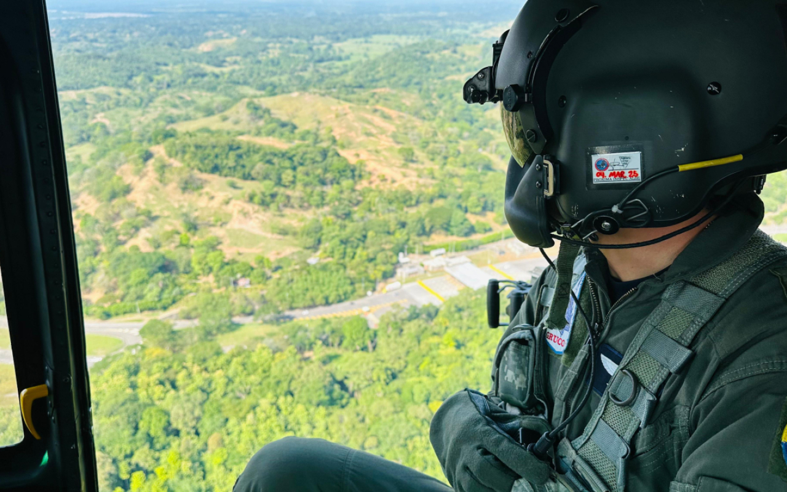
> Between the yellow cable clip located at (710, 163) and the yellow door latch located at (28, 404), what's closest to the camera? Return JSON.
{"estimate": "yellow cable clip"}
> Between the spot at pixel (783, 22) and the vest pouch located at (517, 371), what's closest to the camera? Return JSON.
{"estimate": "spot at pixel (783, 22)"}
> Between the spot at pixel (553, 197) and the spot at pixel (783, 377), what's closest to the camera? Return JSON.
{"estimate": "spot at pixel (783, 377)"}
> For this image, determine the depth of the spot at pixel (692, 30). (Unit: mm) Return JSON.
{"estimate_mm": 840}
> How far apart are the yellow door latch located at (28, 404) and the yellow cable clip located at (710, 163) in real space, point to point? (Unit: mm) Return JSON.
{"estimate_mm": 1210}
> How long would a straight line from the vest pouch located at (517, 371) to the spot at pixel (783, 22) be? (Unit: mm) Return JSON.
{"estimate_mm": 588}
